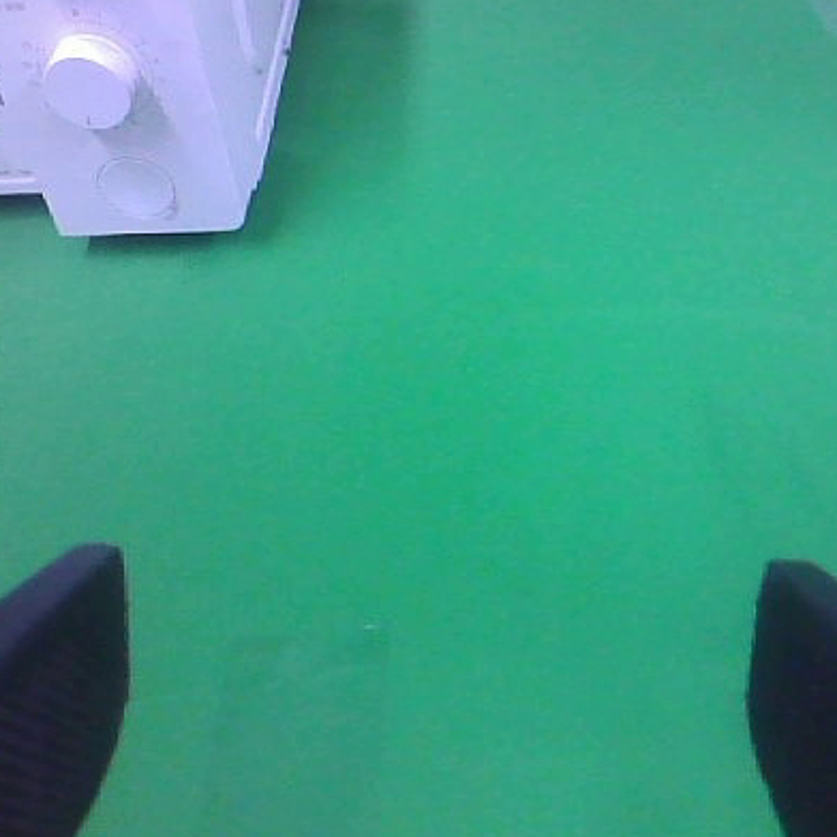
The three-part move needed to put the fingertips on the microwave at (x=206, y=24) is 9.6 centimeters left, 3.7 centimeters up and 37.5 centimeters forward.
